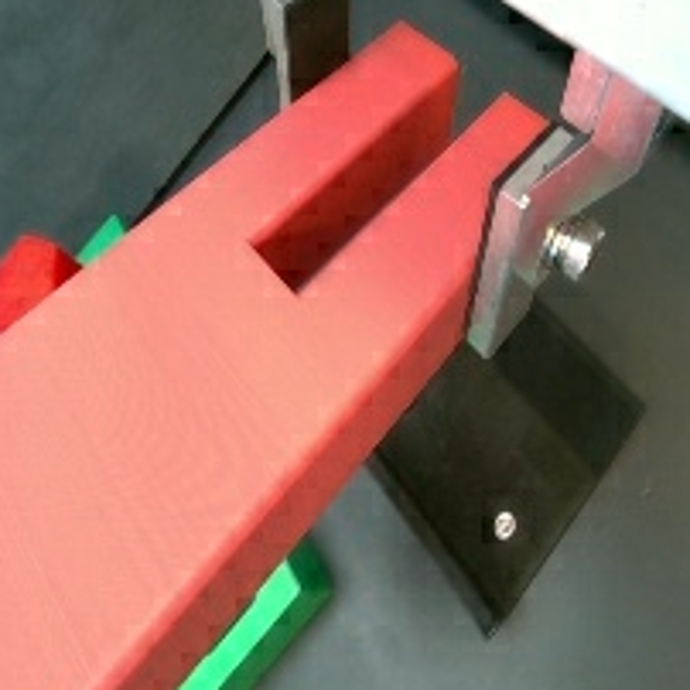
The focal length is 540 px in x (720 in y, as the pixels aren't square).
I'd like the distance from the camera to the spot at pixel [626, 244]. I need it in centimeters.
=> 29.8 cm.
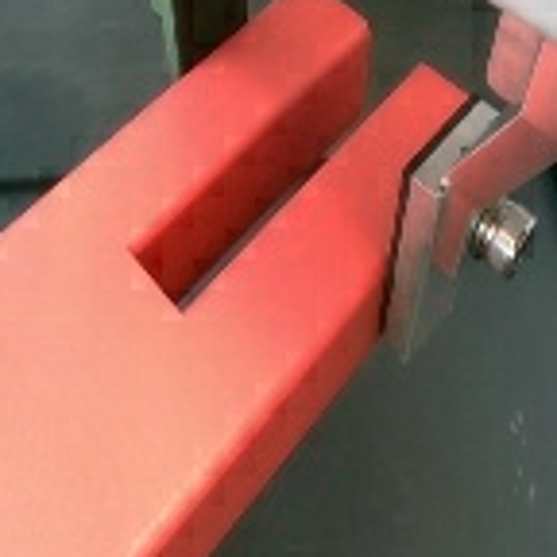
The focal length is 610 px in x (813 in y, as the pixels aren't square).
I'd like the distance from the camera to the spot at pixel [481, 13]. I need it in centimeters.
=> 28.5 cm.
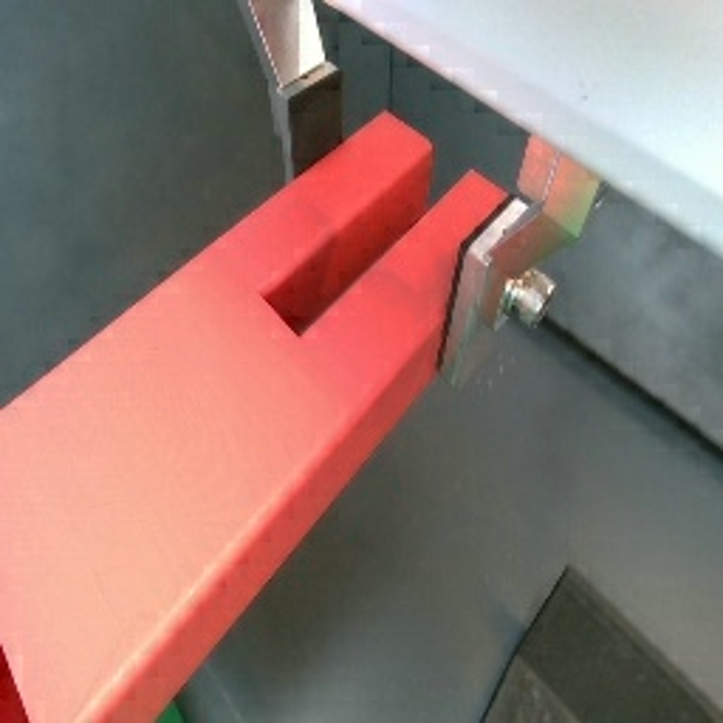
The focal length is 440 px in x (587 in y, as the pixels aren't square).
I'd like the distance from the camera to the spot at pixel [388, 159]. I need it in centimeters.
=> 15.6 cm.
